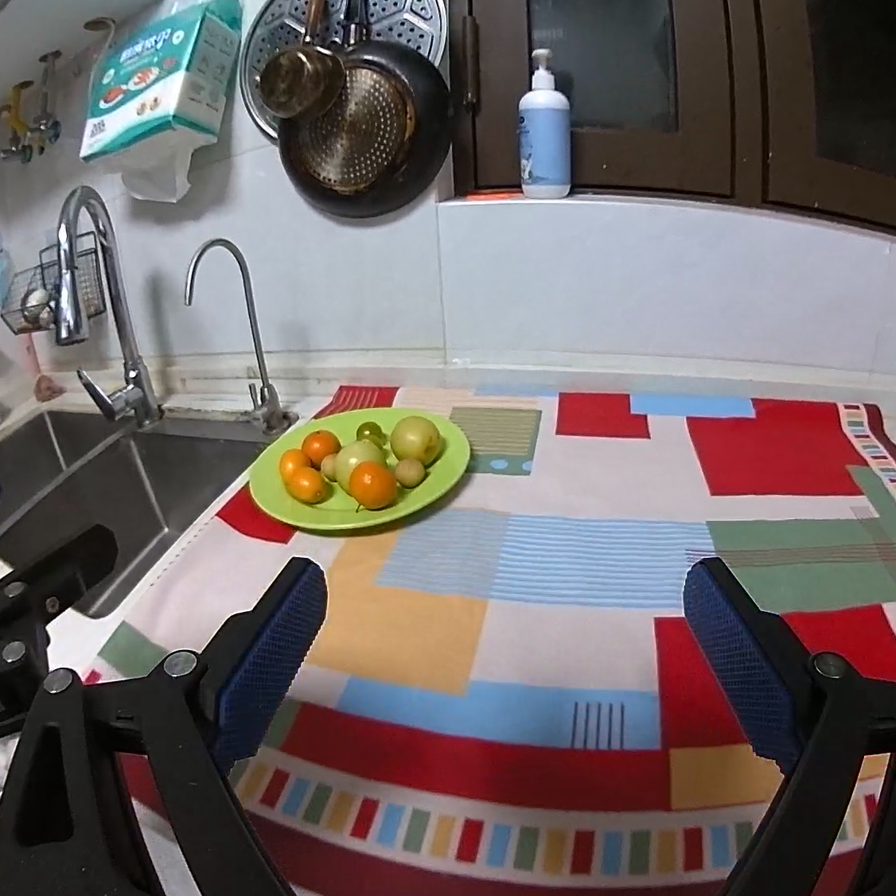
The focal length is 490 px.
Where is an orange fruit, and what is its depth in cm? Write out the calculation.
Location: (372, 482)
Edges: (354, 467), (391, 504)
Apparent size = sqrt((391 - 354)^2 + (504 - 467)^2) = 52 px
Actual size: about 4.2 cm
Depth = focal length * actual size / apparent size = 490 * 4.2 / 52 = 39.6 cm
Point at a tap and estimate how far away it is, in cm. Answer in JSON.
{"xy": [138, 399], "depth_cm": 59.6}
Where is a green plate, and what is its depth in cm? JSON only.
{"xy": [336, 514], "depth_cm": 38.6}
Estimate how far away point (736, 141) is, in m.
0.497
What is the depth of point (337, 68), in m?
0.413
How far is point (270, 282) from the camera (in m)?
0.605
